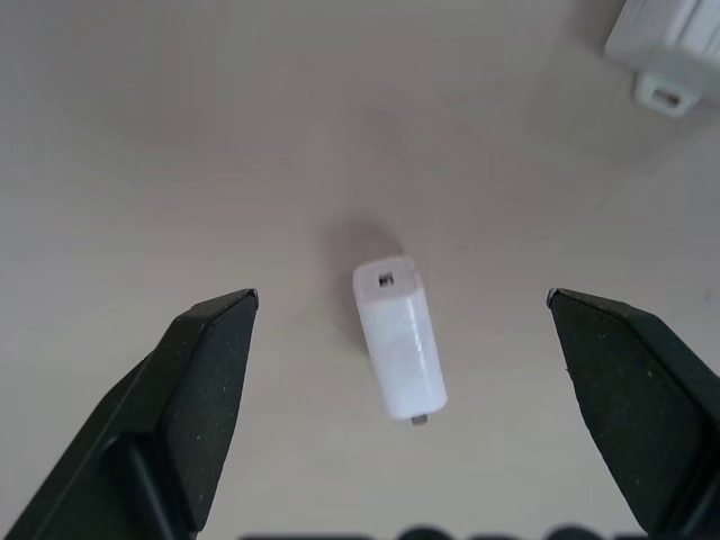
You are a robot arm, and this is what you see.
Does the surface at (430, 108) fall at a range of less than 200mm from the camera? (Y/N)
Y
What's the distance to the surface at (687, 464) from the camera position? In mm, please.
The surface at (687, 464) sits about 62mm away.
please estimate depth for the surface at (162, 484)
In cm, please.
6.1cm, roughly.
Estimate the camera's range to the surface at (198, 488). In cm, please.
Close to 6.8cm.
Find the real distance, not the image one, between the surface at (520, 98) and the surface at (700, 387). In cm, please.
I'd say 11.6cm.
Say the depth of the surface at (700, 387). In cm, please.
Maybe 6.2cm.
